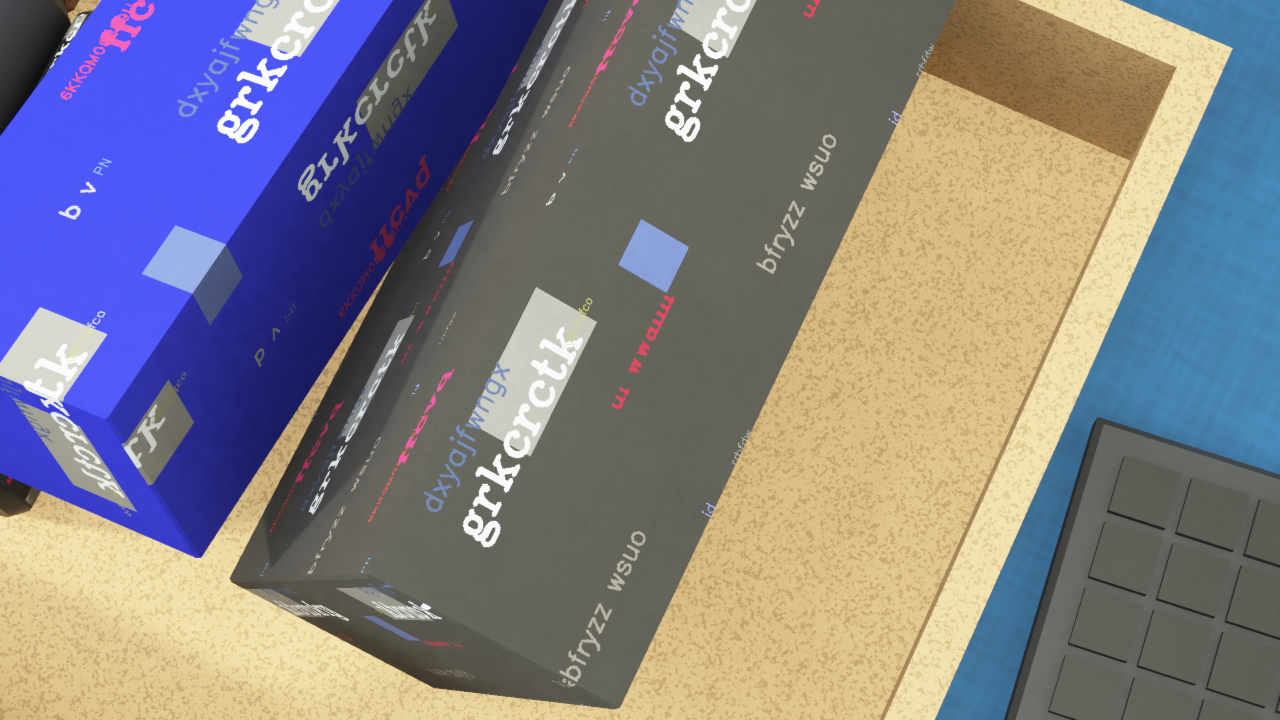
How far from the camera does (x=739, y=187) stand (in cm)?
60.5

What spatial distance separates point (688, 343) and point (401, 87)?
11.7cm

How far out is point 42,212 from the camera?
0.63 meters

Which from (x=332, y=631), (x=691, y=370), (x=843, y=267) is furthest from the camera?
(x=843, y=267)

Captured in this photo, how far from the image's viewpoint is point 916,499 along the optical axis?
0.73 metres

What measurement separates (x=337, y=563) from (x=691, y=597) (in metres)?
0.15

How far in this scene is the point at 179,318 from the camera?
60.9cm

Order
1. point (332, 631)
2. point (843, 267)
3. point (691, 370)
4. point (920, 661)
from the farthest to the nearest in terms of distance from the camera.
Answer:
point (843, 267) > point (332, 631) > point (920, 661) > point (691, 370)

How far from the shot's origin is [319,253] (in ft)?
2.15

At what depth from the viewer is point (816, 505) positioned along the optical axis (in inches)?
28.91

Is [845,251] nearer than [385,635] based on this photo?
No

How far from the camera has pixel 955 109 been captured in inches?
30.09

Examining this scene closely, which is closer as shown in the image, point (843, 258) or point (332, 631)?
point (332, 631)

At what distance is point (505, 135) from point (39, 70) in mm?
144

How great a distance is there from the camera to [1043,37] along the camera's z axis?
2.330 feet

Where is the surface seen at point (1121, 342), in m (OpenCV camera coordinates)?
(0.135, -0.005, 0.751)

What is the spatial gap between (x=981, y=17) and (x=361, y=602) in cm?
23.7

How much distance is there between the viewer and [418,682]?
723 mm

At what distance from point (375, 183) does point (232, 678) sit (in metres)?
0.15

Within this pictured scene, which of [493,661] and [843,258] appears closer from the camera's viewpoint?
[493,661]

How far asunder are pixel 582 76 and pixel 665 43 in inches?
1.43

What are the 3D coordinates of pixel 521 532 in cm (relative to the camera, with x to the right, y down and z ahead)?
(-2.6, 3.7, 58.0)

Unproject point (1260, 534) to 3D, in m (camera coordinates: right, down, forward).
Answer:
(0.167, 0.047, 0.718)
